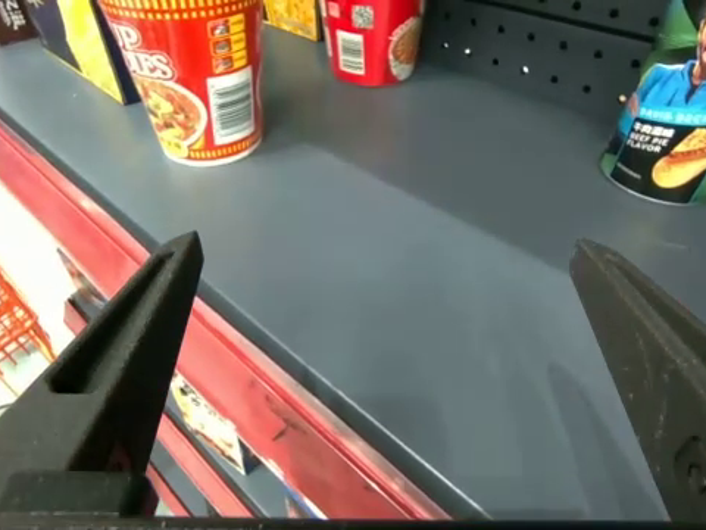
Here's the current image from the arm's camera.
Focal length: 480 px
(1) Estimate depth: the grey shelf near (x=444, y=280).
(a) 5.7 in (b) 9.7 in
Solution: (b) 9.7 in
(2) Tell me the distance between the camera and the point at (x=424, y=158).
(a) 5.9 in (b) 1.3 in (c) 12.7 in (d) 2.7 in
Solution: (c) 12.7 in
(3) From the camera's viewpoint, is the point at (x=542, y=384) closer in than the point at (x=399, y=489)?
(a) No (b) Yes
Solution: (a) No
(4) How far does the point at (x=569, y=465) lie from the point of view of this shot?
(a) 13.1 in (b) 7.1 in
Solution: (b) 7.1 in
